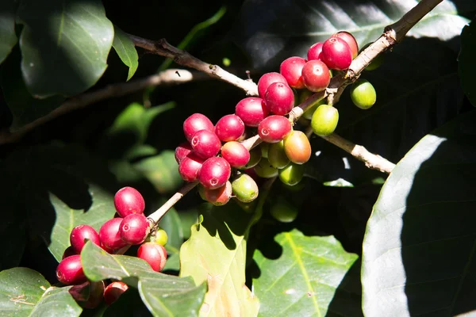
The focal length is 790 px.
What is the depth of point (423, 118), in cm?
42.0
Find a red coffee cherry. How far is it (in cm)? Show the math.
Location: (111, 234)
Edge pixels: (111, 219), (112, 250)
Size in the image = √((112 − 111)² + (250 − 219)²) = 31 px
Actual size ≈ 1.4 cm
Distance from the camera = focal length × actual size / size in the image = 790 × 1.4 / 31 = 35.7 cm
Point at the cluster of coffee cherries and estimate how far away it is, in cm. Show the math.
Location: (112, 244)
Edge pixels: (71, 292), (143, 201)
Size in the image = √((143 − 71)² + (292 − 201)²) = 116 px
Actual size ≈ 5.2 cm
Distance from the camera = focal length × actual size / size in the image = 790 × 5.2 / 116 = 35.4 cm
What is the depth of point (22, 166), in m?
0.442
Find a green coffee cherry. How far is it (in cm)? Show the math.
Location: (324, 120)
Edge pixels: (318, 135), (331, 105)
Size in the image = √((331 − 318)² + (135 − 105)²) = 33 px
Actual size ≈ 1.5 cm
Distance from the camera = focal length × actual size / size in the image = 790 × 1.5 / 33 = 35.9 cm
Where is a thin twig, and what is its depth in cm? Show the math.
Location: (193, 63)
Edge pixels: (129, 34), (256, 89)
Size in the image = √((256 − 129)² + (89 − 34)²) = 138 px
Actual size ≈ 6.7 cm
Distance from the camera = focal length × actual size / size in the image = 790 × 6.7 / 138 = 38.4 cm
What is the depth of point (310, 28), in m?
0.429
